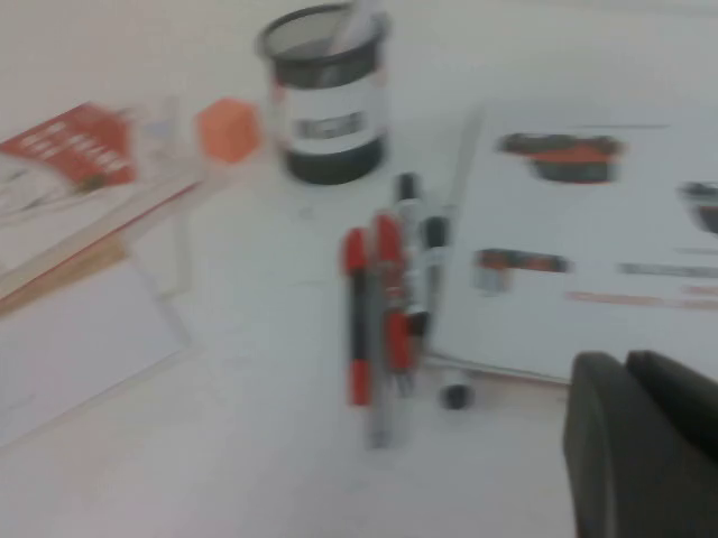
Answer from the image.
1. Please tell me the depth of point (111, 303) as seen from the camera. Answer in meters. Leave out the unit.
0.444
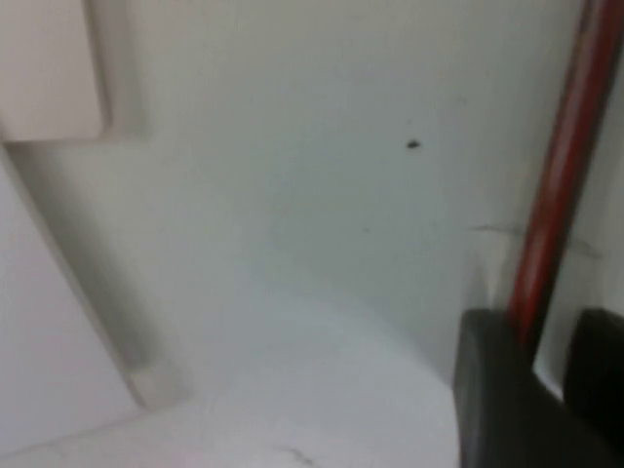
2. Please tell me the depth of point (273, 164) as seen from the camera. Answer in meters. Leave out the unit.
0.112
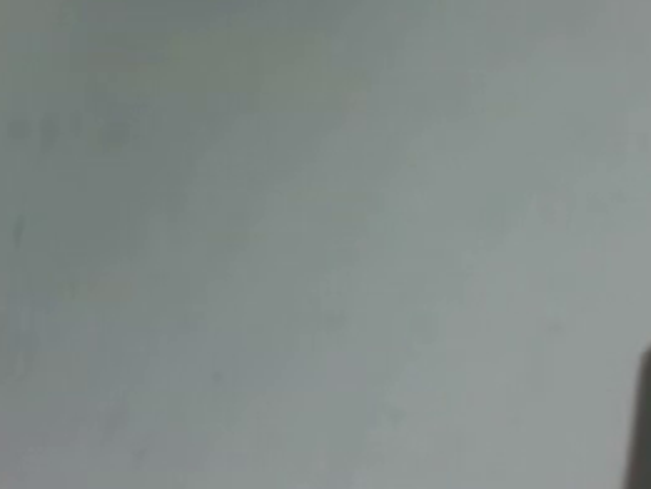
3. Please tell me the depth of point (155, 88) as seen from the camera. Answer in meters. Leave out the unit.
0.322
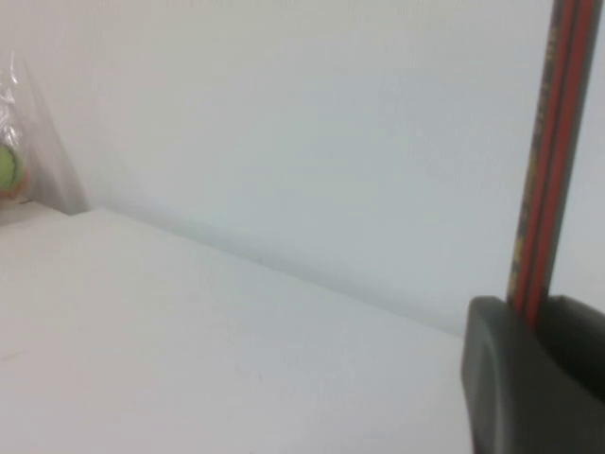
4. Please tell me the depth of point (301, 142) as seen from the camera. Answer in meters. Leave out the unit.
0.588
